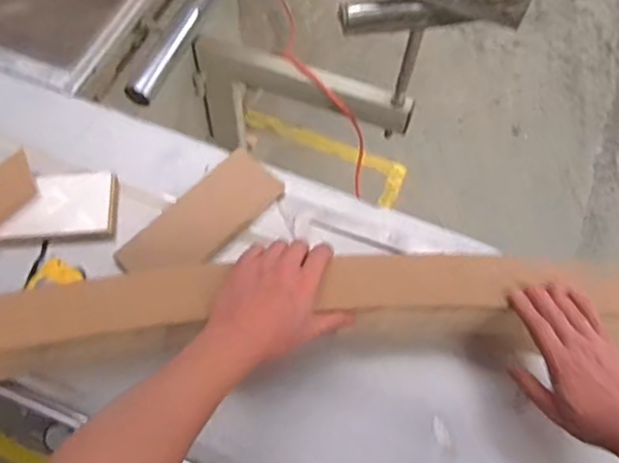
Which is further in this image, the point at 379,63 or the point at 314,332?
the point at 379,63

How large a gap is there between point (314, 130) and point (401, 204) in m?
0.376

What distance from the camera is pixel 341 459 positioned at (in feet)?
2.046

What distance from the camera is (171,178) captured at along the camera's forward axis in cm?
78.0

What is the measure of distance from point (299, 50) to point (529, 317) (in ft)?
5.505

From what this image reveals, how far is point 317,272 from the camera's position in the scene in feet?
1.946

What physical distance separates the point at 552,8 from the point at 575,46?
19.9 cm

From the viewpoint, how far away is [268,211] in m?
0.753

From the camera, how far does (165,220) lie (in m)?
0.744

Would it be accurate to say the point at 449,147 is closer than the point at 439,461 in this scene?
No

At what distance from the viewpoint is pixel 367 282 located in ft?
2.003

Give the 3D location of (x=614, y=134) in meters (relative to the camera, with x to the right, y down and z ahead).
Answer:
(0.999, -0.320, 1.877)

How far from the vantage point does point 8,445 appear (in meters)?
1.479

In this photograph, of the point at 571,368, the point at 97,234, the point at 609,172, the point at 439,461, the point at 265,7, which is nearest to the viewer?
the point at 571,368

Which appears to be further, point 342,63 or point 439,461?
point 342,63

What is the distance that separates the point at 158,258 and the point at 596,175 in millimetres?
1562

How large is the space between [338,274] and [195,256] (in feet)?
0.696

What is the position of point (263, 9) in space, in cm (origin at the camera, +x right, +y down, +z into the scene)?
(-15.9, -77.2, 200.5)

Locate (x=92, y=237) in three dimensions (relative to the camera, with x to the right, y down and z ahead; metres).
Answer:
(-0.271, 0.008, 0.719)

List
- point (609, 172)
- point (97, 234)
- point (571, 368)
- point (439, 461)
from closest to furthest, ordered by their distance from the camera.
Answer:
point (571, 368), point (439, 461), point (97, 234), point (609, 172)

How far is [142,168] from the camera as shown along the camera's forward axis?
790mm

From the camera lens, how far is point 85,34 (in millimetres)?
882

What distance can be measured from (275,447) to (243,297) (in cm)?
19.2
